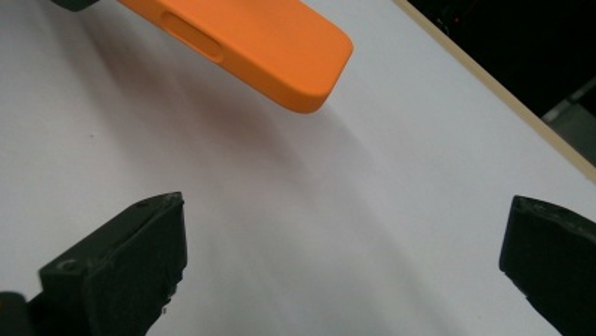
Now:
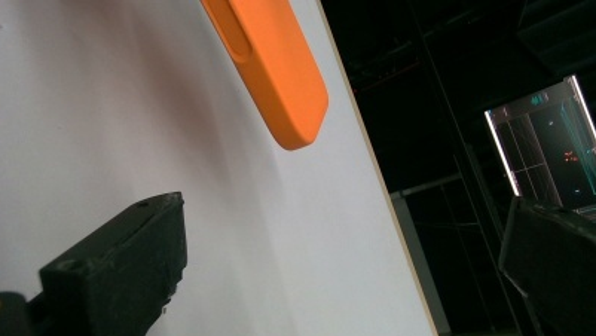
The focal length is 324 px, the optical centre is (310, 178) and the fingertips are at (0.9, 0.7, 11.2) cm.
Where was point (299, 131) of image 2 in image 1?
[303, 91]
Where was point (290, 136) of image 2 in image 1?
[298, 99]
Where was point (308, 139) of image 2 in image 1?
[319, 93]
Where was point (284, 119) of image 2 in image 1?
[283, 88]
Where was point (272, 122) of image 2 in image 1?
[275, 95]
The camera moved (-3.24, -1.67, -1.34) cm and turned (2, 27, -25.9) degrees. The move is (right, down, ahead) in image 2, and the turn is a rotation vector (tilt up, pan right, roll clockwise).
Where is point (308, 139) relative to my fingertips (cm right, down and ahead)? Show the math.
Match in image 1: (319, 93)
Lens distortion: small
Without the rotation = (319, 93) rotated by (-2, -27, 25.9) degrees = (201, 76)
Shift in x = 201 - 308 = -107 px
Pixels from centre = 201 - 310 = -109 px
Depth = (focal length * move right - pixels from centre * move ahead) / shift = (324 * (-3.24) - (-109) * (-1.34)) / (-107) = (-1049.76 - 146.06) / (-107) = -1195.82 / (-107) = 11.2 cm
Right of the camera = (x - centre x) * depth / focal length = (308 - 310) * 11.2 / 324 = -0.1 cm
Down from the camera = (y - centre y) * depth / focal length = (139 - 178) * 11.2 / 324 = -1.3 cm
From the fingertips = (right, down, depth) - fingertips = (-0.1, -1.3, 11.2) - (0.9, 0.7, 11.2) = (-1.0, -2.0, 0.0) cm
If I closed now, would that point be between the fingertips? no
